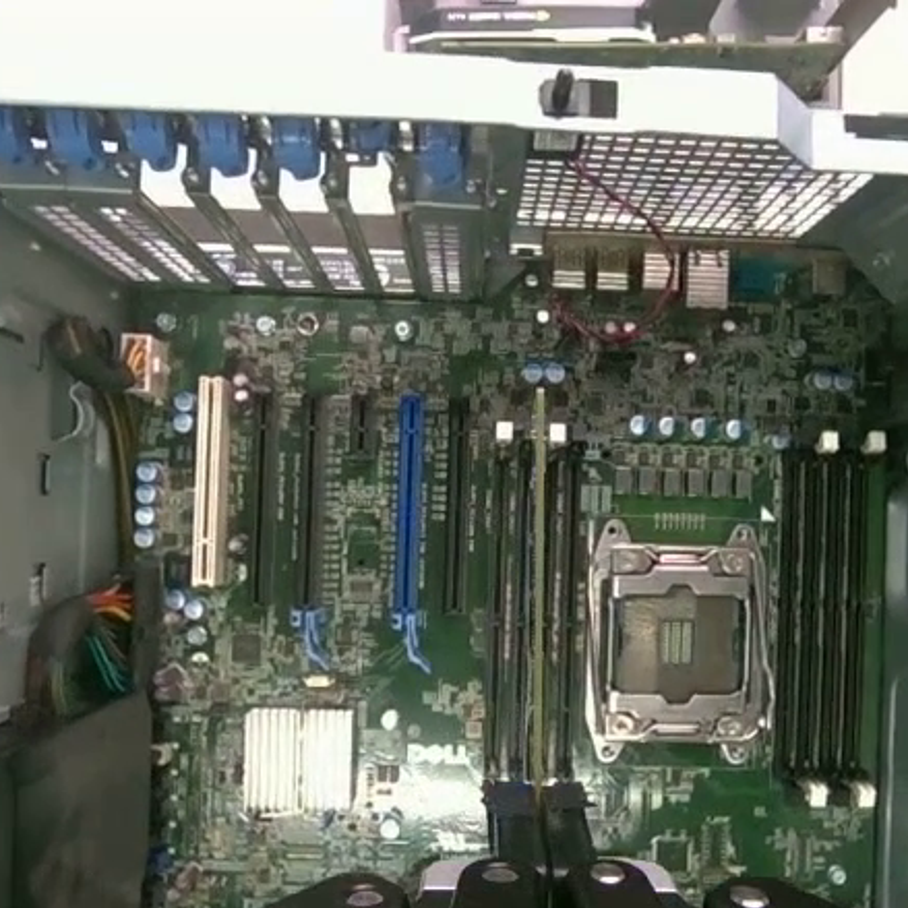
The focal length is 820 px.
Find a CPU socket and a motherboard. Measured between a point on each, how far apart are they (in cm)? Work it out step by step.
CPU socket: pixel (675, 640), depth ~ 34.6 cm
Motherboard: pixel (468, 542), depth ~ 34.6 cm
Gap in the image plane ~ 9.7 cm
Depth gap = 34.6 - 34.6 = 0.0 cm
Distance = sqrt(gap in the image plane**2 + depth gap**2) = sqrt(9.7**2 + 0.0**2) = 9.7 cm
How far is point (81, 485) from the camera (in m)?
0.31
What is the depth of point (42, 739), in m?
0.24
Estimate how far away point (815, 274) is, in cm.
32.8
